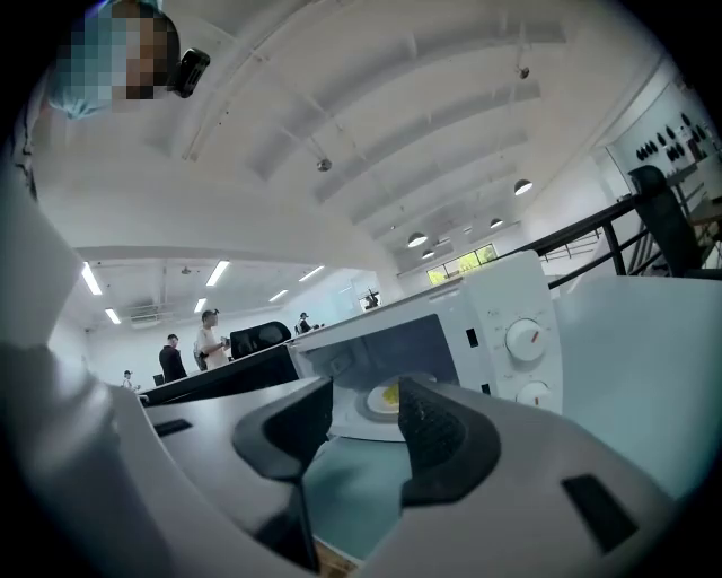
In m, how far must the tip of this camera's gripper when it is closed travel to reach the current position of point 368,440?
0.311

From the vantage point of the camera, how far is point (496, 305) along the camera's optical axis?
144 millimetres

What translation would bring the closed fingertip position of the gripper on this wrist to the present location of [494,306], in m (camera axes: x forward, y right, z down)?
(0.039, 0.137, -0.040)

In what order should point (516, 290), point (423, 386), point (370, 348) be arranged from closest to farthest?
point (423, 386) < point (516, 290) < point (370, 348)

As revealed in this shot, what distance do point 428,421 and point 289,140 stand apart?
3119 millimetres

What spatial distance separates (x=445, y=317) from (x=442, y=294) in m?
0.029

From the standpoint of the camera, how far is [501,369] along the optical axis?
145 mm

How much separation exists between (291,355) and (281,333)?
0.733 metres

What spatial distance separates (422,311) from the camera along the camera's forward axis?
0.206m

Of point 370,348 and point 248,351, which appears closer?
point 370,348

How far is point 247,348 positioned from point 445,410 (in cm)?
100.7

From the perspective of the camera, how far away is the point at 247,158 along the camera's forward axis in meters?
1.826

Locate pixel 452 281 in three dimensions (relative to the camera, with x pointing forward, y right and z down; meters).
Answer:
(0.185, 0.103, -0.013)

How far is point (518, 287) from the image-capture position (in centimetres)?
13.1

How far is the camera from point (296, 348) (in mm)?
323

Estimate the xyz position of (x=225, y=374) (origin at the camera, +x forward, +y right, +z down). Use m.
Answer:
(0.218, -0.228, 0.133)

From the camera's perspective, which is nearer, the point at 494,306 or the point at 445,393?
the point at 445,393

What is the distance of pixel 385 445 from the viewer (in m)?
0.262

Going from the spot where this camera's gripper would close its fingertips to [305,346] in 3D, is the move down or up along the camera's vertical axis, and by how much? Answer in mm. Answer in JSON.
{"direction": "down", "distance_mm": 49}

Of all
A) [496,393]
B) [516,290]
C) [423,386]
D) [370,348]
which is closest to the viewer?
[423,386]

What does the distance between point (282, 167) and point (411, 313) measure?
3.222 m

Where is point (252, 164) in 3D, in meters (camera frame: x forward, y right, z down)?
(1.943, -1.692, -1.954)

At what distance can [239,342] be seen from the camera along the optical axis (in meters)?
0.755

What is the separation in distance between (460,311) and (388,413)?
9.61 inches

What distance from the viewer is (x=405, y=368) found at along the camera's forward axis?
1.639 feet

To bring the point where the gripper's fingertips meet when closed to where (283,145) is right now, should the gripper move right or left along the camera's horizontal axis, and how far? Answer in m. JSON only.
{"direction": "left", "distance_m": 1.170}

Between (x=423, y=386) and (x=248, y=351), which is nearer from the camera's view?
(x=423, y=386)
